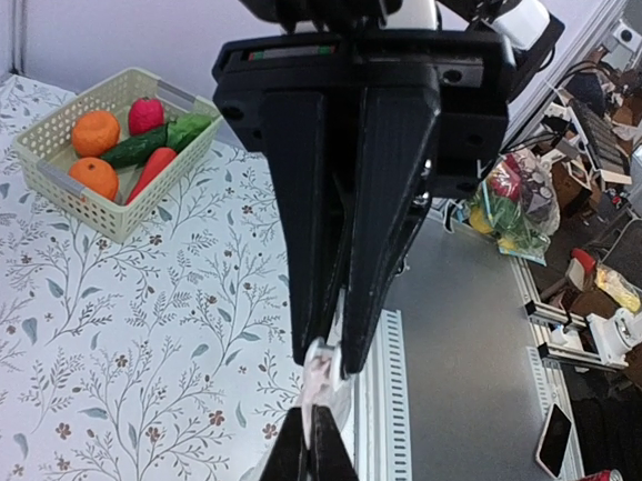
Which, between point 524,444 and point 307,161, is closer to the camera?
point 307,161

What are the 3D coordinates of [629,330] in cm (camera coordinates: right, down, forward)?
(80.1, 23.9, 74.2)

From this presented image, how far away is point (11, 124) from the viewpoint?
1.551 ft

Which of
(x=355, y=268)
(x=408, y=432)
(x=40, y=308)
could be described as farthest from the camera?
(x=408, y=432)

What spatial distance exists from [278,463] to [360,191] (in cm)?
6.7

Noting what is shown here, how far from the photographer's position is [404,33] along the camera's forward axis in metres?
0.102

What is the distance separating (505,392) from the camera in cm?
58.7

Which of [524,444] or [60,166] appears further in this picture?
[524,444]

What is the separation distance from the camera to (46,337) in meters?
0.336

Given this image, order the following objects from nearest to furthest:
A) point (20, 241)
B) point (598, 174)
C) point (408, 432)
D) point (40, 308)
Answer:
point (40, 308) < point (20, 241) < point (408, 432) < point (598, 174)

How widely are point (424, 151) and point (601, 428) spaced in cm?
97.7

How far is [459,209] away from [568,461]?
60.2 centimetres

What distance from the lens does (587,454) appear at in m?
0.588

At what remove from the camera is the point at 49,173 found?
1.237ft

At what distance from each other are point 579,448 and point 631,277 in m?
1.082

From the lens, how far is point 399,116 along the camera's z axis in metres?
0.094

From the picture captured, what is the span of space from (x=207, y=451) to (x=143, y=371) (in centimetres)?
11.2

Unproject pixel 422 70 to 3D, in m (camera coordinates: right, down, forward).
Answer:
(0.029, -0.047, 0.096)

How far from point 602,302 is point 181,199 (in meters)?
1.361

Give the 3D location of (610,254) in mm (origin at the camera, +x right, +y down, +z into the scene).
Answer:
(1269, 73, 1331)

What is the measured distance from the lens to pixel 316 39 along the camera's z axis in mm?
110

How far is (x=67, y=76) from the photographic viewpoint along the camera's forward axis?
618 millimetres
